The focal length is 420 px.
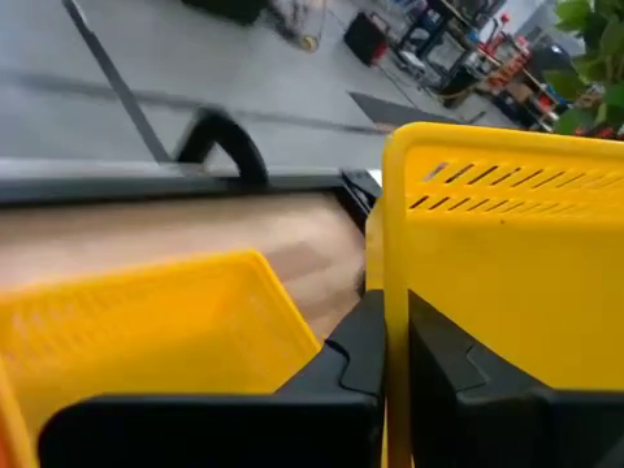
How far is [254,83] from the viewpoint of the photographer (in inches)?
100.61

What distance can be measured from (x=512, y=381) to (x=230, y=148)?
0.387 meters

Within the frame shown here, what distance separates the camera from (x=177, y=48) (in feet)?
7.605

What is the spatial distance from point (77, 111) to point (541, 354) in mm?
1790

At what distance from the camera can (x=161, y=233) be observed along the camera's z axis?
0.338 meters

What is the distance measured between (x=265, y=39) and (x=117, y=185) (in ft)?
10.497

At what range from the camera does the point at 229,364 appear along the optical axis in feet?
0.929

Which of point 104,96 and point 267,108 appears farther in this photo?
point 267,108

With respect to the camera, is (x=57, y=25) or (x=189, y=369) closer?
(x=189, y=369)

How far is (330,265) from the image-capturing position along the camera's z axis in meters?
0.436

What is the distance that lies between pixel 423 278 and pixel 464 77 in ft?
15.465

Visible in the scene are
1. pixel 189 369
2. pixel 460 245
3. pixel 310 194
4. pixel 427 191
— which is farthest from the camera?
pixel 310 194

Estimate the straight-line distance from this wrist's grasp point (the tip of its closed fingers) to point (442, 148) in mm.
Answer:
43

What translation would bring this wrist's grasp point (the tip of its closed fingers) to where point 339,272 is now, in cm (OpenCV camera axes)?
(0.9, 2.0, 32.8)

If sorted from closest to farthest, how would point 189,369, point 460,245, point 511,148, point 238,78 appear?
point 511,148 < point 460,245 < point 189,369 < point 238,78

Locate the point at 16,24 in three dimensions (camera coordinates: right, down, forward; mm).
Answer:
(-1131, -809, 1740)

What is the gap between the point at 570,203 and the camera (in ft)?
0.491

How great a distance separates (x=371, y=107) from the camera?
3.500 meters

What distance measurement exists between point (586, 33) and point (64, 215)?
0.390m

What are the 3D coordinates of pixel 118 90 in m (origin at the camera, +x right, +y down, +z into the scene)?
(-0.785, -0.590, 1.812)

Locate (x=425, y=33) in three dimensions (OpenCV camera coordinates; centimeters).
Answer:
(125.0, -220.0, 450.0)

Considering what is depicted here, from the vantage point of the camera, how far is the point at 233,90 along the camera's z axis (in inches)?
93.06

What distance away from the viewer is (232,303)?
29.7cm

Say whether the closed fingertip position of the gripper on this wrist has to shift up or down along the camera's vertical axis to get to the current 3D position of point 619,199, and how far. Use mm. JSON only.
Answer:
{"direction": "up", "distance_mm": 33}

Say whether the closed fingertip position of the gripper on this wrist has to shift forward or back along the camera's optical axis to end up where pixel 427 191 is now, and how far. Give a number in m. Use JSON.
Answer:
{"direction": "forward", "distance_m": 0.029}

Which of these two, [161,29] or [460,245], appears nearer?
[460,245]

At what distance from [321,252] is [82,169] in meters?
0.222
